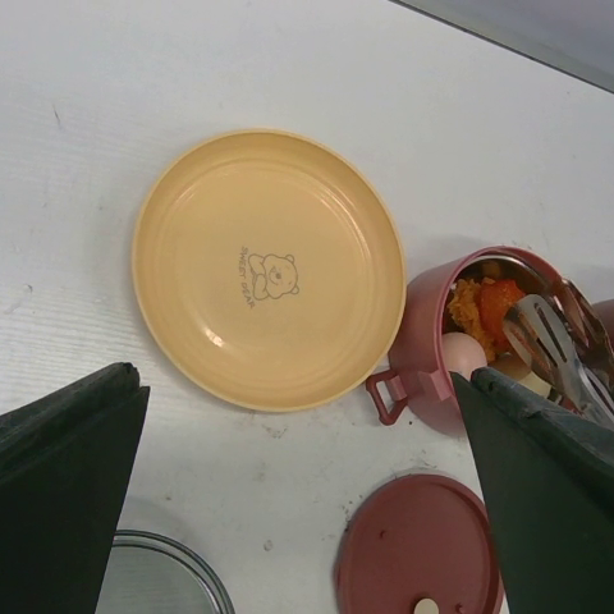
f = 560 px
Is the white egg near column 462, row 351 positioned to the left of the end effector? Answer in JSON. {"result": false}
Which way along the image's horizontal axis does the white egg near column 462, row 351 need to go to meet the translucent grey top lid near column 160, row 581? Reply with left or right. Answer in JSON. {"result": "left"}
For a robot that picked up the maroon lid near column 417, row 550, which way would it carry it to reach the translucent grey top lid near column 160, row 581, left or right in the frame? Answer in JSON. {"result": "left"}
vertically in the picture, does the maroon lid near column 417, row 550 go down or up to reach the white egg near column 462, row 351? Answer in JSON. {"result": "up"}
